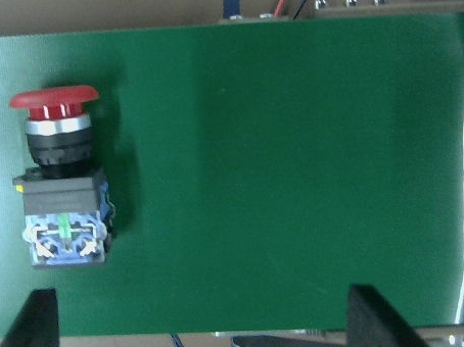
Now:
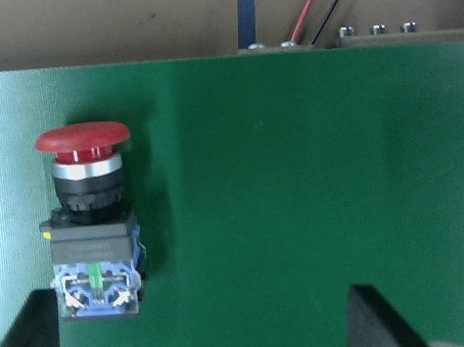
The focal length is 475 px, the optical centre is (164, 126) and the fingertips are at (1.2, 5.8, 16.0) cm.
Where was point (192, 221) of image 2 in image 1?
[160, 182]
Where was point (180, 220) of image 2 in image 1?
[149, 181]
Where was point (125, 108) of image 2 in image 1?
[96, 74]
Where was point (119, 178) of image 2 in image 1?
[87, 135]
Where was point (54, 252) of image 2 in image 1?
[26, 204]
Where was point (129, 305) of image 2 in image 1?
[95, 255]
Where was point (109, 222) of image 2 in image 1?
[78, 177]
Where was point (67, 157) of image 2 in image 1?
[38, 114]
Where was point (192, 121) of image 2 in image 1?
[164, 87]
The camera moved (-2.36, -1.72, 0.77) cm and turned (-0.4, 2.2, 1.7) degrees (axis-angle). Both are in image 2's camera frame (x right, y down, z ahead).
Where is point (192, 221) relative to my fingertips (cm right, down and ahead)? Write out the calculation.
Same point in image 1: (160, 182)
Lens distortion: small
Without the rotation = (160, 182) rotated by (0.4, -2.2, -1.7) degrees = (143, 179)
Shift in x = 143 − 192 = -49 px
Pixels from centre = 143 − 164 = -21 px
Depth = (focal length × move right − pixels from centre × move ahead) / shift = (475 × (-2.36) − (-21) × 0.77) / (-49) = (-1121 − (-16.17)) / (-49) = -1104.83 / (-49) = 22.5 cm
Right of the camera = (x − centre x) × depth / focal length = (192 − 164) × 22.5 / 475 = 1.3 cm
Down from the camera = (y − centre y) × depth / focal length = (221 − 126) × 22.5 / 475 = 4.5 cm
Offset = (right, down, depth) − fingertips = (1.3, 4.5, 22.5) − (1.2, 5.8, 16.0) = (0.1, -1.3, 6.5) cm
Between the fingers? no
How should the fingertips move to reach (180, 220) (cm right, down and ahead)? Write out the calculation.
Same point in image 1: (149, 181)
Lens distortion: small
Without the rotation = (149, 181) rotated by (0.4, -2.2, -1.7) degrees = (132, 178)
Shift in x = 132 − 180 = -48 px
Pixels from centre = 132 − 164 = -32 px
Depth = (focal length × move right − pixels from centre × move ahead) / shift = (475 × (-2.36) − (-32) × 0.77) / (-48) = (-1121 − (-24.64)) / (-48) = -1096.36 / (-48) = 22.8 cm
Right of the camera = (x − centre x) × depth / focal length = (180 − 164) × 22.8 / 475 = 0.8 cm
Down from the camera = (y − centre y) × depth / focal length = (220 − 126) × 22.8 / 475 = 4.5 cm
Offset = (right, down, depth) − fingertips = (0.8, 4.5, 22.8) − (1.2, 5.8, 16.0) = (-0.4, -1.3, 6.8) cm
Between the fingers? no
